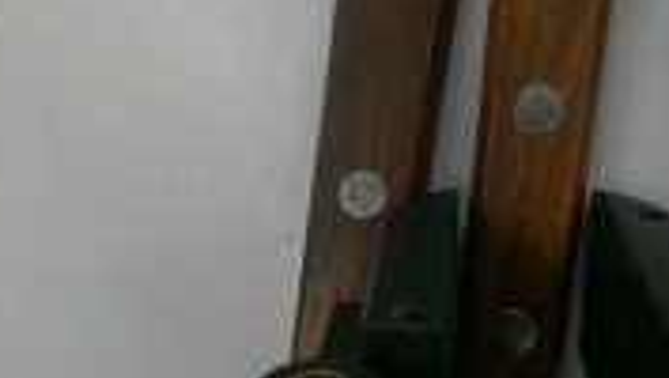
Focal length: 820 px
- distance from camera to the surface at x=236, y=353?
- 11.3 centimetres
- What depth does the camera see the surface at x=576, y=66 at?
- 8.2 centimetres
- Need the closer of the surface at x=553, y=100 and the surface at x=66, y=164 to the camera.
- the surface at x=553, y=100
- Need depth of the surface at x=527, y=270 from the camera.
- 8.5 centimetres
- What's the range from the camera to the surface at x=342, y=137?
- 8.7 centimetres
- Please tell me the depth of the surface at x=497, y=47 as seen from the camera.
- 8.3 centimetres
